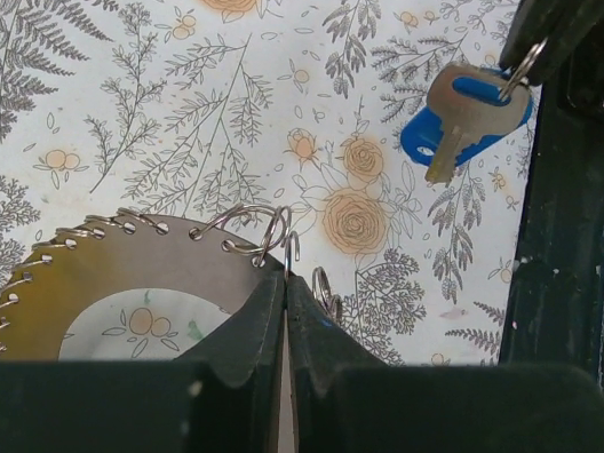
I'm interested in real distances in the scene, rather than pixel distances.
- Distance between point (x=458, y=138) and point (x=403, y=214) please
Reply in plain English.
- Around 14.8 centimetres.
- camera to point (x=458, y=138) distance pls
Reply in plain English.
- Point (x=458, y=138) sits about 12.7 centimetres away.
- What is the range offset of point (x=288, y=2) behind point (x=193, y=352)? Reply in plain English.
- About 21.3 centimetres.
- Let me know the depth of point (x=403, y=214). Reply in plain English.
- I'd estimate 27.3 centimetres.
